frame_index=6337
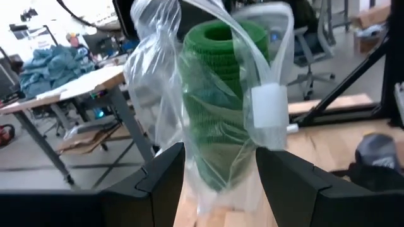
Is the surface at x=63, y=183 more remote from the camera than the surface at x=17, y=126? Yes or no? no
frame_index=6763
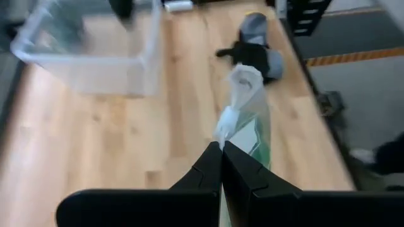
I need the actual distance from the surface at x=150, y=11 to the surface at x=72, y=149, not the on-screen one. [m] approx. 0.47 m
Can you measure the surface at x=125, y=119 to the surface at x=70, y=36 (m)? approx. 0.29 m
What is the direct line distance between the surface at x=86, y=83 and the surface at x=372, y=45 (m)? approx. 1.97 m
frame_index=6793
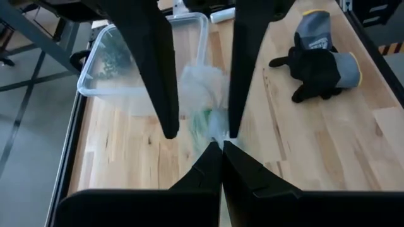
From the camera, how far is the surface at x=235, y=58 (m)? approx. 0.09 m
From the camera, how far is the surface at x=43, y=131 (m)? approx. 1.73 m
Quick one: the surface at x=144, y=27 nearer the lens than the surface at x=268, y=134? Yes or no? yes
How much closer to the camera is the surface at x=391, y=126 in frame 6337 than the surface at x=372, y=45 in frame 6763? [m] 0.97 m
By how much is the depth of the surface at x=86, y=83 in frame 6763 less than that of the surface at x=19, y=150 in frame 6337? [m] 3.27 m
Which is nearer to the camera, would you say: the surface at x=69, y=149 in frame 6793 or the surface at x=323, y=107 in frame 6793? the surface at x=323, y=107 in frame 6793
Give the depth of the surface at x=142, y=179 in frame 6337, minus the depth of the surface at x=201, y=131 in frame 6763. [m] -0.40 m
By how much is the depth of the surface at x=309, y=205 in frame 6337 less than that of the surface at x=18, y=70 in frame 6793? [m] 2.13 m
